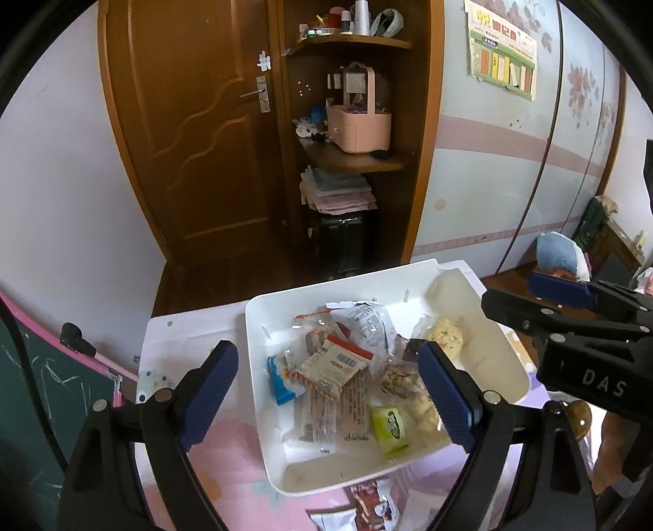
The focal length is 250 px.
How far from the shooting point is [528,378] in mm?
211

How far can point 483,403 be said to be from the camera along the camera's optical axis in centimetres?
6.6

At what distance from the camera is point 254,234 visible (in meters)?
1.473

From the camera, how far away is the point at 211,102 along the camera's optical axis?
2.881 feet

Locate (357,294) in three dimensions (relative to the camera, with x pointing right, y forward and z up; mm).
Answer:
(48, 363, -25)

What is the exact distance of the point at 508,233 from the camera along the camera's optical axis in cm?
106.8

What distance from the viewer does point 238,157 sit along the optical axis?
3.688ft

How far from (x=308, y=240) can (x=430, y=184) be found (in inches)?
35.25

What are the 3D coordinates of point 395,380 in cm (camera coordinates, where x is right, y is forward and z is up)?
(8.6, 27.9, -12.6)

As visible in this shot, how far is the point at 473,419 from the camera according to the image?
0.062m

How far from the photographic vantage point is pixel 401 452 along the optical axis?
232 mm

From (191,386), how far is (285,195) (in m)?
1.380

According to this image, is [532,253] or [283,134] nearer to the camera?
[283,134]

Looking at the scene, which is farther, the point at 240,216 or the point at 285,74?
the point at 240,216

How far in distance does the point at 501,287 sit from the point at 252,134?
5.391 feet

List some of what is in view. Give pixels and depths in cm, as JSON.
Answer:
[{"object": "wooden door", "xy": [196, 135], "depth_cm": 97.3}]

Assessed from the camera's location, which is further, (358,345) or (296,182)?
(296,182)

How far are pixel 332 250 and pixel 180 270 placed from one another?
1.012 m
